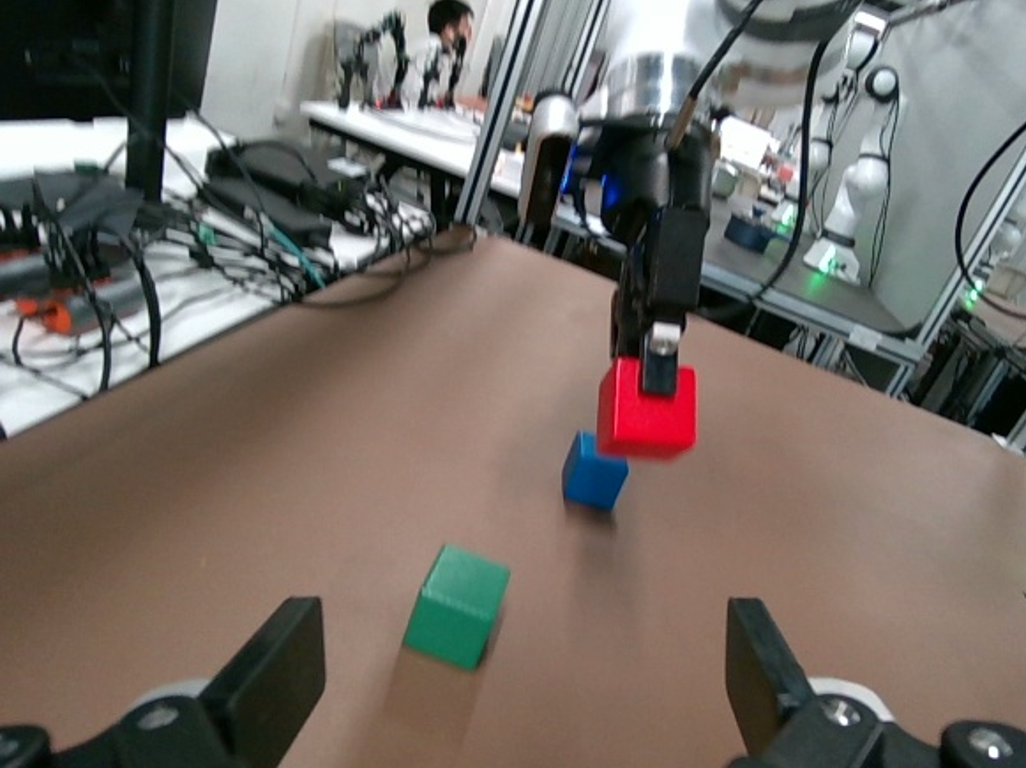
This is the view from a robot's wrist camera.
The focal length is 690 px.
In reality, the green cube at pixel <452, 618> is 49 mm wide.
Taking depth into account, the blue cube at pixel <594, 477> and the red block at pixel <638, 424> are 177 mm apart.
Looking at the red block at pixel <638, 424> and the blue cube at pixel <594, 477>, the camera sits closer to the red block.
